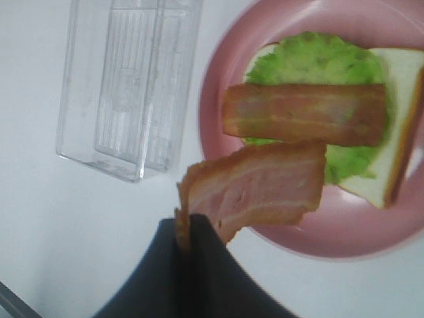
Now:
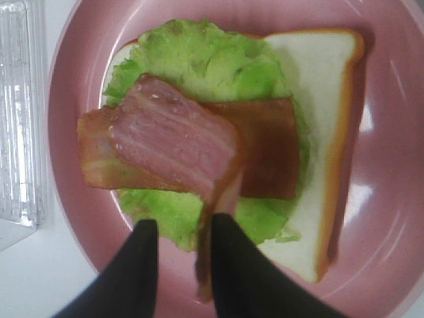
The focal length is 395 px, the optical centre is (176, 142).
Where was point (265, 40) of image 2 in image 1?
[369, 50]
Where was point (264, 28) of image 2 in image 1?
[366, 44]
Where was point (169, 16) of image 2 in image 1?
[300, 30]
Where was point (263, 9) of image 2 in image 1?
[368, 32]
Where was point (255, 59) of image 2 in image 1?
[362, 60]
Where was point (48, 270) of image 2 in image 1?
[166, 202]
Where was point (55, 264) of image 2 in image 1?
[173, 198]
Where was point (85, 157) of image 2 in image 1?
[226, 115]
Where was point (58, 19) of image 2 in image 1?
[210, 24]
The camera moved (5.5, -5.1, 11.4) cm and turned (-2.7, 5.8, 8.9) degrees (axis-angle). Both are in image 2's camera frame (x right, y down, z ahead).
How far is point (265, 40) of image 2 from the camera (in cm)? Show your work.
Same point in image 1: (369, 50)
Lens distortion: small
With the camera's turn undone = (369, 50) rotated by (2.7, -5.8, -8.9) degrees = (307, 9)
Disparity in x = 307 - 265 = 42 px
Pixels from centre = 307 - 176 = 131 px
Depth = (focal length × move right - pixels from centre × move ahead) / disparity = (395 × 5.5 - 131 × 11.4) / 42 = (2172.5 - 1493.4) / 42 = 679.1 / 42 = 16.2 cm
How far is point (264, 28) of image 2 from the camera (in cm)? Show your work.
Same point in image 1: (366, 44)
Lens distortion: small
With the camera's turn undone = (366, 44) rotated by (2.7, -5.8, -8.9) degrees = (303, 4)
Disparity in x = 303 - 264 = 39 px
Pixels from centre = 303 - 176 = 127 px
Depth = (focal length × move right - pixels from centre × move ahead) / disparity = (395 × 5.5 - 127 × 11.4) / 39 = (2172.5 - 1447.8) / 39 = 724.7 / 39 = 18.6 cm
